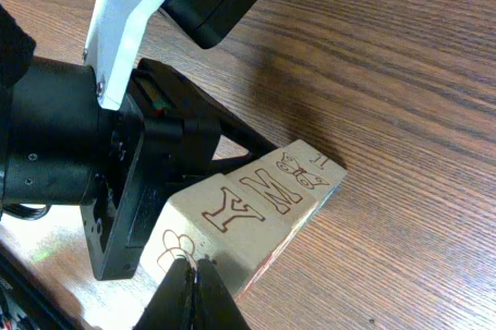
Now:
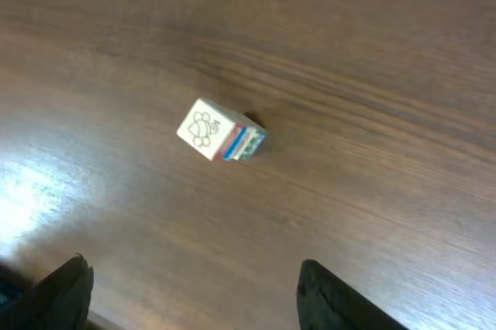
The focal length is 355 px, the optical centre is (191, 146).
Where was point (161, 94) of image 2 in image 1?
hidden
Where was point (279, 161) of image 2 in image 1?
[367, 224]
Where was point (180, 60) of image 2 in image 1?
hidden
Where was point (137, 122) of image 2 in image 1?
hidden
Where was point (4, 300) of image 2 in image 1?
[25, 311]
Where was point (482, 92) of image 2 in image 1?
out of view
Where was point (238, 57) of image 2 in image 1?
[301, 31]
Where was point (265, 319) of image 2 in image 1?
out of view
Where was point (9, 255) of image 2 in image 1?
[30, 261]
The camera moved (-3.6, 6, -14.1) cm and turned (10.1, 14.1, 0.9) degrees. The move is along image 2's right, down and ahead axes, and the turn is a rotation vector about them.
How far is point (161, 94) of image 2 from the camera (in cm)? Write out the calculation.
Match in image 1: hidden, so can't triangulate
Estimated depth ≈ 37.5 cm
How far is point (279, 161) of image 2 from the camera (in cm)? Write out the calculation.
Match in image 1: (367, 224)
Lens distortion: small
Corrected for the turn = (367, 224) rotated by (-10.1, -14.1, -0.9) degrees = (276, 281)
Parallax in y = 281 − 161 = 120 px
Pixels from centre = 281 − 146 = 135 px
Depth = (focal length × move down − pixels from centre × move ahead) ÷ parallax = (355 × 6 − 135 × (-14.1)) ÷ 120 = (2130 − (-1903.5)) ÷ 120 = 4033.5 ÷ 120 = 33.6 cm
